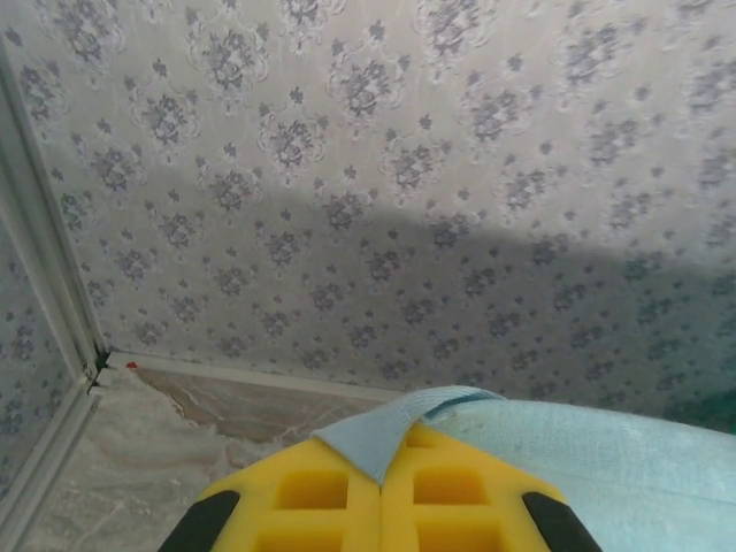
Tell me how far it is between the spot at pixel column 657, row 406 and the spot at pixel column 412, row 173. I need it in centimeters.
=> It's about 57.7 centimeters.
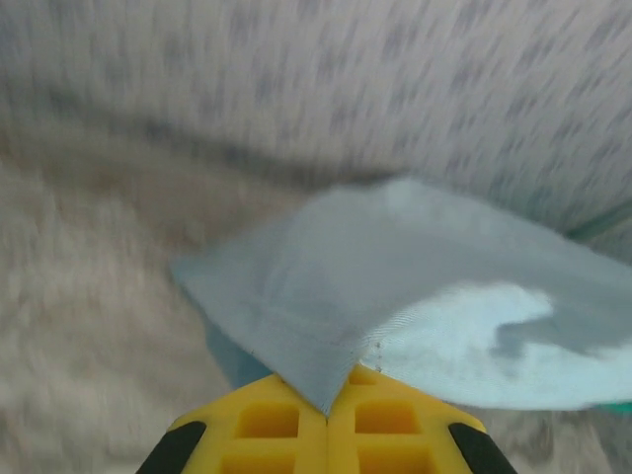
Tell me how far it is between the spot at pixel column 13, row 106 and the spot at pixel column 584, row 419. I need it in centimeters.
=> It's about 106.1 centimeters.
